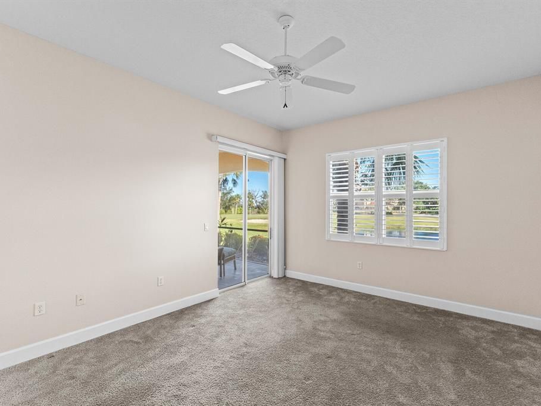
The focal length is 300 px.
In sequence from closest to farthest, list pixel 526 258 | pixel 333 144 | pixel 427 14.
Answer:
pixel 427 14, pixel 526 258, pixel 333 144

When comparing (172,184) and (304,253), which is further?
(304,253)

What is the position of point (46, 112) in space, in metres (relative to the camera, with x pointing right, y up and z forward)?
(-1.98, 0.80, 2.67)

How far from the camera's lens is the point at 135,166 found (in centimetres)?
334

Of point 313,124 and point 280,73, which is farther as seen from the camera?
point 313,124

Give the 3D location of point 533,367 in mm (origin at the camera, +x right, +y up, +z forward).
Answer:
(2172, -1353, 2407)

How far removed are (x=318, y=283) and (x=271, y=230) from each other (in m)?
1.25

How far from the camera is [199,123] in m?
4.06

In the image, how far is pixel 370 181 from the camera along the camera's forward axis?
4.46m

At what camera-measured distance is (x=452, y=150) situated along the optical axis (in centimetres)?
372

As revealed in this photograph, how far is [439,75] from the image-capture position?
3193mm

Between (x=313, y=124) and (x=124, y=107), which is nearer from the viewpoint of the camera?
(x=124, y=107)

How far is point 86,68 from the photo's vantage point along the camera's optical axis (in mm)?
2922

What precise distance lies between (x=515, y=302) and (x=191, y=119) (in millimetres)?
4445

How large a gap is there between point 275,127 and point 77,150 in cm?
323

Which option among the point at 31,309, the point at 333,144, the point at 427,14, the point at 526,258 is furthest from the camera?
the point at 333,144

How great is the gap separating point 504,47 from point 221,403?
370cm

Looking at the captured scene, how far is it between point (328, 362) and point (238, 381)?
2.54 feet

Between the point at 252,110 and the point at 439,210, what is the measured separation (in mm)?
2932

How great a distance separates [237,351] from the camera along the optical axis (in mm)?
2694

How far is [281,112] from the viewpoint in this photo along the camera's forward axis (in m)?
4.50

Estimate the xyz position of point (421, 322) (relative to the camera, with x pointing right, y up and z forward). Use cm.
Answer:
(172, -136, 334)

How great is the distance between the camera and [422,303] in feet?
12.9
